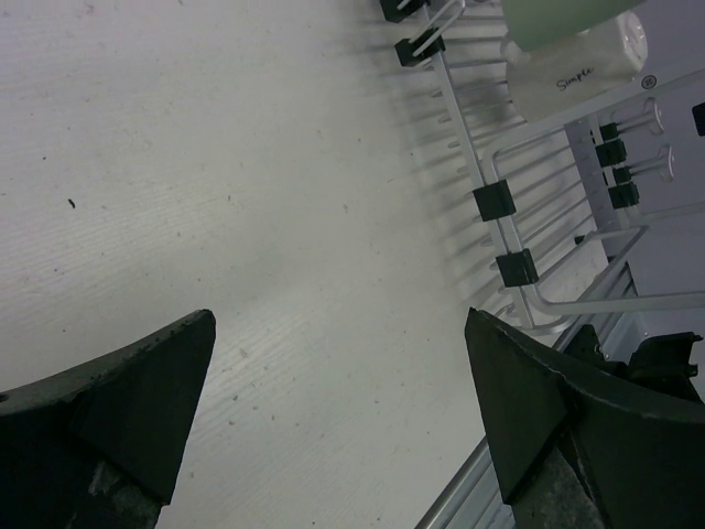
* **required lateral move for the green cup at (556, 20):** Right.
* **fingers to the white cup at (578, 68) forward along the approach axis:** 335 millimeters.
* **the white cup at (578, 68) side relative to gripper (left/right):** Right.
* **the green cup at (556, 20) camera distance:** 325 millimeters.
